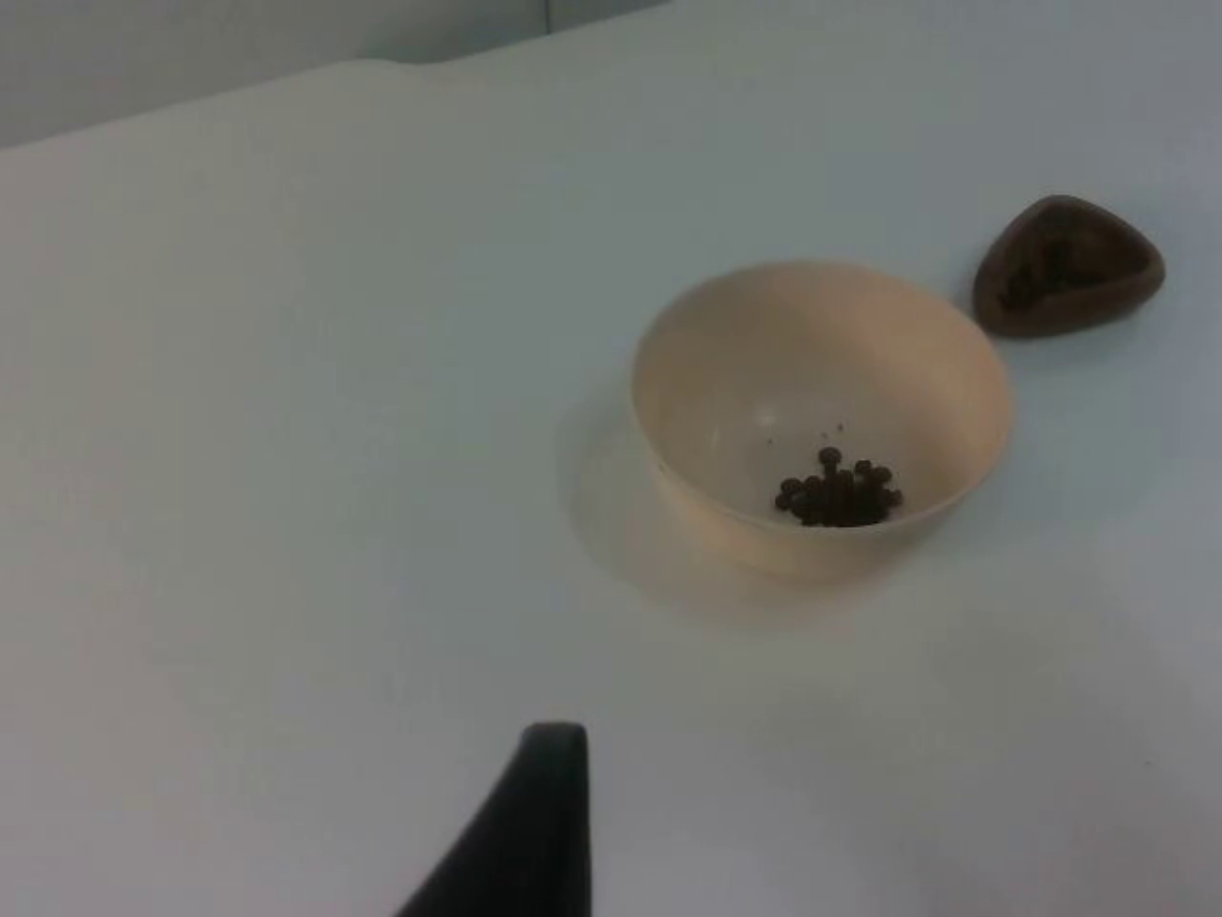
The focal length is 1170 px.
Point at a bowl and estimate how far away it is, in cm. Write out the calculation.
Pixel: (774, 363)
Edge pixels: (668, 501), (958, 314)
Size in pixels = √((958 − 668)² + (501 − 314)²) = 345 px
Physical size ≈ 14.3 cm
Depth = focal length × physical size ÷ size in pixels = 1170 × 14.3 ÷ 345 = 48.5 cm
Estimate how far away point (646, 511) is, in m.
0.502
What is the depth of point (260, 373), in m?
0.556
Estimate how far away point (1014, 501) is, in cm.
50.3
